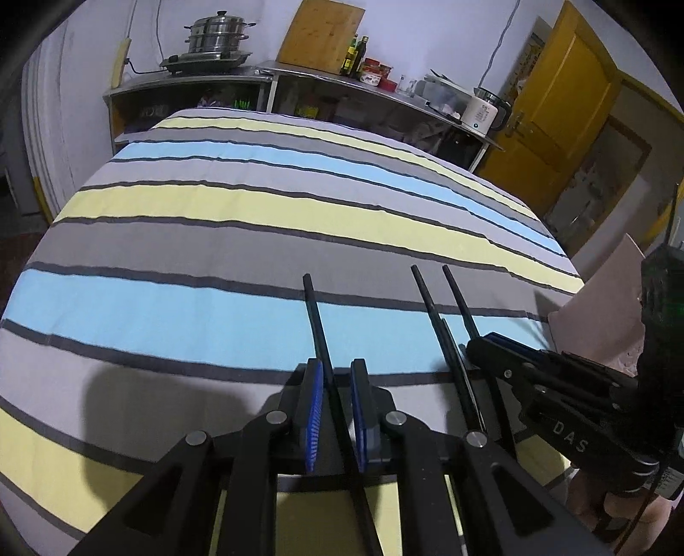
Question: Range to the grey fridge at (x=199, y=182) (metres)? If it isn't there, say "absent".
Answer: absent

